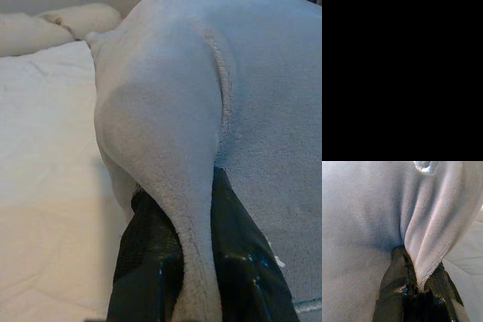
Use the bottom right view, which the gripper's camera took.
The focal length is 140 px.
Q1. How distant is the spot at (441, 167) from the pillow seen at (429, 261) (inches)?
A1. The real-world distance between the pillow seen at (429, 261) and the spot at (441, 167) is approximately 1.8in.

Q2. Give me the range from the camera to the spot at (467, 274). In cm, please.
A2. The spot at (467, 274) sits 22.8cm from the camera.

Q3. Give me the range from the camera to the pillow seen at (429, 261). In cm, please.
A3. The camera is separated from the pillow seen at (429, 261) by 6.6cm.

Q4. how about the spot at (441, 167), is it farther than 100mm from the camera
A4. No

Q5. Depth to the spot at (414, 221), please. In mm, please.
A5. Seen from the camera, the spot at (414, 221) lies at a depth of 75mm.

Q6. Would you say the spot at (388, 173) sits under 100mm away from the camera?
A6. Yes

